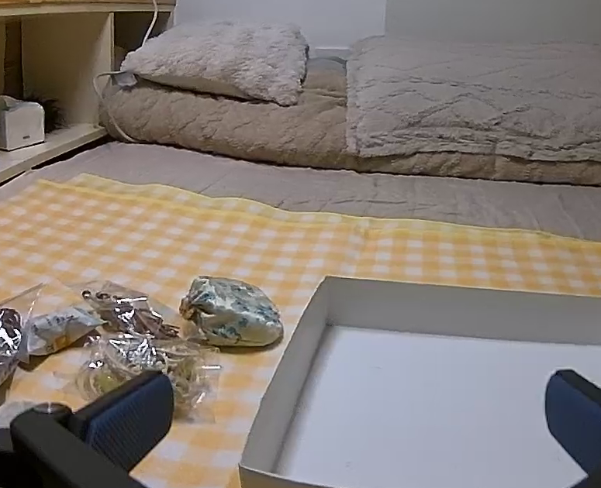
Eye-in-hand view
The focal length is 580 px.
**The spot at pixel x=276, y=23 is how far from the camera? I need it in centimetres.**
The range from the camera to the spot at pixel x=276, y=23 is 127.3 cm.

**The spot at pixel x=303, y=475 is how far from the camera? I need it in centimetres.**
The range from the camera to the spot at pixel x=303, y=475 is 35.5 cm.

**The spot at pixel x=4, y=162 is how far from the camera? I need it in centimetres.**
The range from the camera to the spot at pixel x=4, y=162 is 91.5 cm.

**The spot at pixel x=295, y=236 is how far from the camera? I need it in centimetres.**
The range from the camera to the spot at pixel x=295, y=236 is 77.5 cm.

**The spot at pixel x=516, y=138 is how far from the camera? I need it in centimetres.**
The range from the camera to the spot at pixel x=516, y=138 is 105.9 cm.

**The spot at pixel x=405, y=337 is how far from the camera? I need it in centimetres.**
The range from the camera to the spot at pixel x=405, y=337 is 52.4 cm.

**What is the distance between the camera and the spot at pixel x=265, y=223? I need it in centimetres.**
The photo places the spot at pixel x=265, y=223 at a depth of 81.2 cm.

